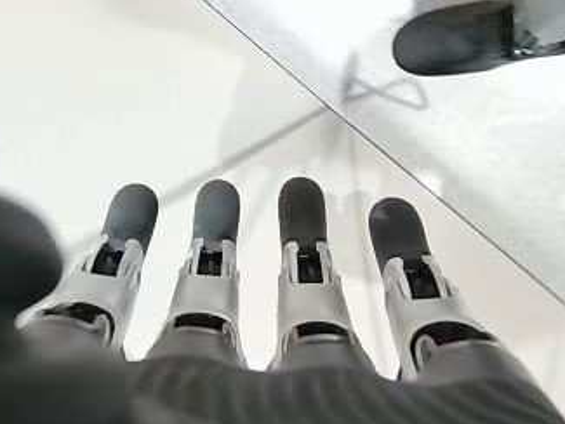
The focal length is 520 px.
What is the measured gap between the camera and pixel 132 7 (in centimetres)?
41.4

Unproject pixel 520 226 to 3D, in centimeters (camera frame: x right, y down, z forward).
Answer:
(23.5, 1.4, 55.0)

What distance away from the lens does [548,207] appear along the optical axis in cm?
54.0

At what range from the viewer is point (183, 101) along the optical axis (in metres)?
0.337

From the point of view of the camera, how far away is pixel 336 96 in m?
0.560

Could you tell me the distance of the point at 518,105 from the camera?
20.67 inches

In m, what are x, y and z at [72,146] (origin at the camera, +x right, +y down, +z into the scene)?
(-0.096, -0.030, 0.227)

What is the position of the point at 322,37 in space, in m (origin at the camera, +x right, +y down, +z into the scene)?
(0.040, -0.183, 0.549)

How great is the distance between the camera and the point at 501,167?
54.2cm

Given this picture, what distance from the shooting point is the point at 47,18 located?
0.994 feet

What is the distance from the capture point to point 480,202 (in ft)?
1.817

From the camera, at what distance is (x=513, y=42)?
0.481m
